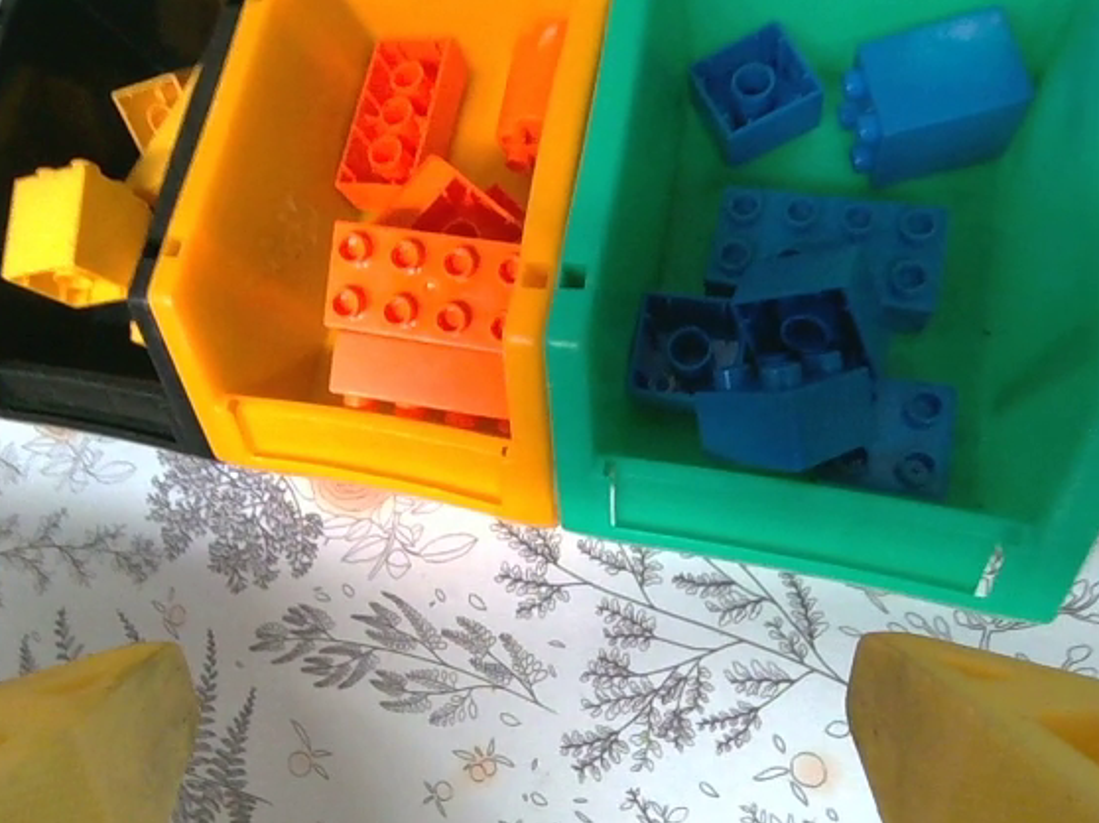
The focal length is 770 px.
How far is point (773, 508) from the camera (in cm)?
18.9
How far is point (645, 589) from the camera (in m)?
0.235
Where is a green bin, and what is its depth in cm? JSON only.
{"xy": [1033, 327], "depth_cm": 18.6}
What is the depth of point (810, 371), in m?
0.193
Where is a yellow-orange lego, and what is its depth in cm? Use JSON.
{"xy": [75, 225], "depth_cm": 26.2}
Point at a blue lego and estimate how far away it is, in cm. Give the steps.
Position in the image: (936, 95)
Edges: (915, 27), (954, 168)
Span in pixels = √((954 - 915)² + (168 - 27)²) = 146 px
Actual span ≈ 4.2 cm
Distance from the camera = focal length × actual span / span in pixels = 770 × 4.2 / 146 = 22.2 cm
